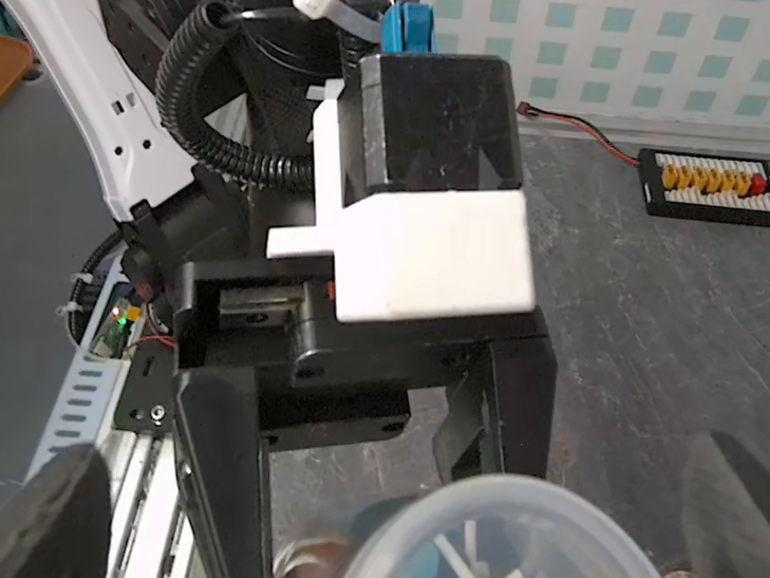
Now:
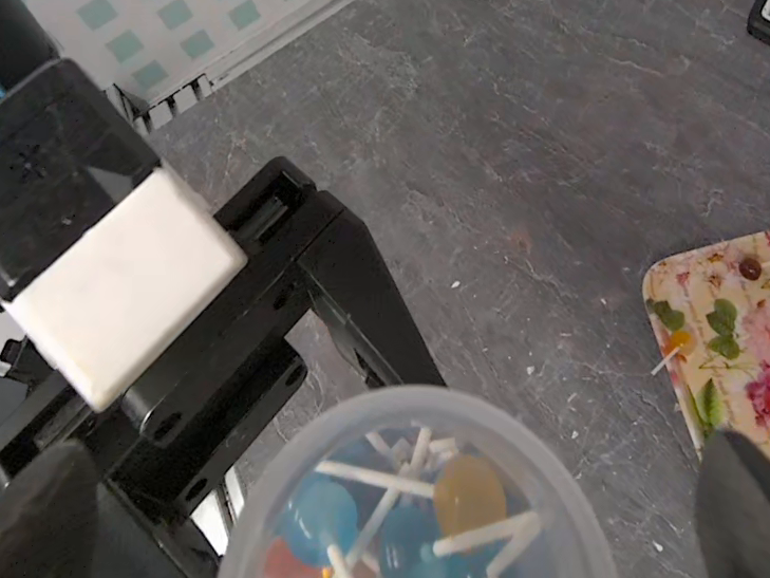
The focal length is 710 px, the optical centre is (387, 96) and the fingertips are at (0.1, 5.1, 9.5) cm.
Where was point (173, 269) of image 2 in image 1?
[485, 270]
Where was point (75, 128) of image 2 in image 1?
[488, 114]
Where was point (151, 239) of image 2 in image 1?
[487, 235]
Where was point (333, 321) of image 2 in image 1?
[468, 413]
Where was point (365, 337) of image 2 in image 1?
[501, 451]
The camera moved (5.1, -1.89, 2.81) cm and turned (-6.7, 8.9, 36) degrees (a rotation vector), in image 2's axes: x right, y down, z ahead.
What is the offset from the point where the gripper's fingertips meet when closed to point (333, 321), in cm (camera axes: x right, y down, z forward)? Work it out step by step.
In image 1: (468, 413)
Lens distortion: small
Corrected for the turn = (468, 413) rotated by (6.7, -8.9, -36) degrees = (499, 249)
Shift in x = 499 - 333 = 166 px
Pixels from centre = 499 - 387 = 112 px
Depth = (focal length * move right - pixels from centre * move ahead) / shift = (710 * 5.1 - 112 * 2.81) / 166 = (3621 - 314.72) / 166 = 3306.28 / 166 = 19.9 cm
Right of the camera: about -1.5 cm
Down from the camera: about 5.9 cm
Offset = (right, down, depth) - fingertips = (-1.5, 5.9, 19.9) - (0.1, 5.1, 9.5) = (-1.6, 0.8, 10.4) cm
Between the fingers? no
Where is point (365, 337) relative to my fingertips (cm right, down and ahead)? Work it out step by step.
In image 1: (501, 451)
Lens distortion: small
Corrected for the turn = (501, 451) rotated by (6.7, -8.9, -36) degrees = (543, 257)
Shift in x = 543 - 365 = 178 px
Pixels from centre = 543 - 387 = 156 px
Depth = (focal length * move right - pixels from centre * move ahead) / shift = (710 * 5.1 - 156 * 2.81) / 178 = (3621 - 438.36) / 178 = 3182.64 / 178 = 17.9 cm
Right of the camera: about -0.5 cm
Down from the camera: about 5.7 cm
Offset = (right, down, depth) - fingertips = (-0.5, 5.7, 17.9) - (0.1, 5.1, 9.5) = (-0.6, 0.6, 8.4) cm
Between the fingers? no
